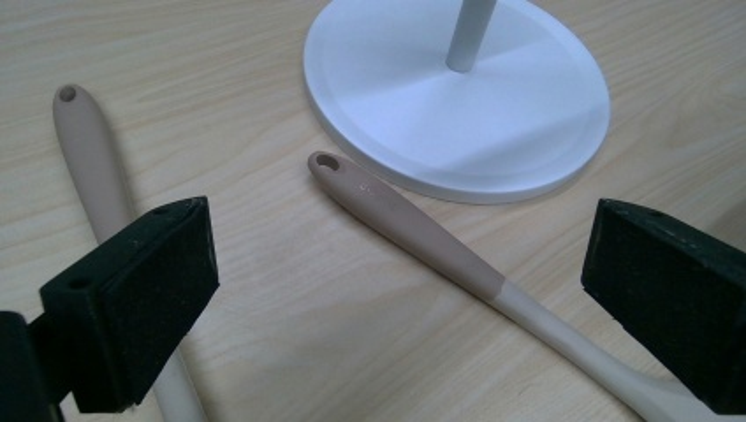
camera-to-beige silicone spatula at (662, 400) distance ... 16.7 centimetres
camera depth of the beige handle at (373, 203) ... 19.7 centimetres
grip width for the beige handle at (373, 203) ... 2.1 centimetres
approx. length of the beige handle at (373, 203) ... 11.8 centimetres
